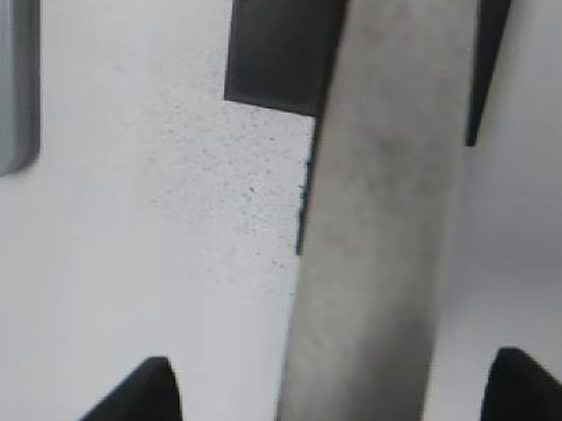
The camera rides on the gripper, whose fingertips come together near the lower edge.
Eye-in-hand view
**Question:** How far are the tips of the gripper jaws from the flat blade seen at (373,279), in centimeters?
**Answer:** 4.9

